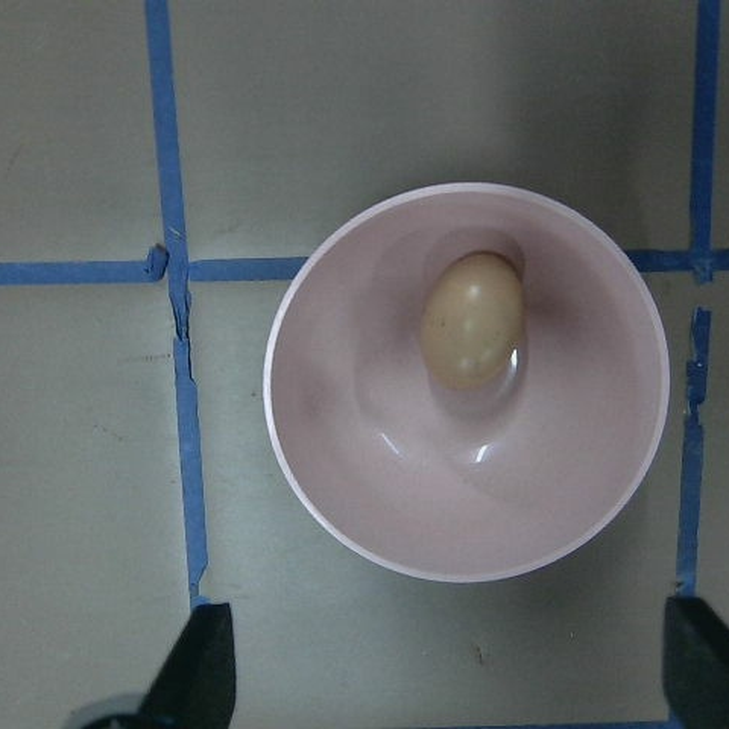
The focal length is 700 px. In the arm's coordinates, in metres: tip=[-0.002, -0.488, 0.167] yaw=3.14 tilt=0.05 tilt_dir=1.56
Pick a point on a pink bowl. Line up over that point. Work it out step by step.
Pink bowl: at (442, 485)
Where the gripper would land: (415, 438)
Gap right in the picture ≈ 0.011 m
Gap up in the picture ≈ -0.020 m
Picture right, in the arm's axes = (cos(yaw), sin(yaw)) = (cos(3.14), sin(3.14)) = (-1.000, 0.002)
Picture up, in the arm's axes = (-sin(yaw), cos(yaw)) = (-0.002, -1.000)
Move = gap right * picture right + gap up * picture up = 0.011 * (-1.000, 0.002) + (-0.020) * (-0.002, -1.000) = (-0.011, 0.020) m
Target = tip + move = (-0.002, -0.488) + (-0.011, 0.020) = (-0.013, -0.468) m
Distance to move = sqrt((-0.011)^2 + 0.020^2) = 0.023 m
Already lined up (within 0.02 m)? 0.023 >= 0.02, so no
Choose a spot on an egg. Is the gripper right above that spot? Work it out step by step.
Egg: at (470, 334)
Where the gripper would land: (415, 438)
Gap right in the picture ≈ 0.021 m
Gap up in the picture ≈ 0.050 m
Picture right, in the arm's axes = (cos(yaw), sin(yaw)) = (cos(3.14), sin(3.14)) = (-1.000, 0.002)
Picture up, in the arm's axes = (-sin(yaw), cos(yaw)) = (-0.002, -1.000)
Move = gap right * picture right + gap up * picture up = 0.021 * (-1.000, 0.002) + 0.050 * (-0.002, -1.000) = (-0.021, -0.050) m
Target = tip + move = (-0.002, -0.488) + (-0.021, -0.050) = (-0.023, -0.538) m
Distance to move = sqrt((-0.021)^2 + (-0.050)^2) = 0.054 m
Lined up (within 0.02 m)? 0.054 >= 0.02, so no
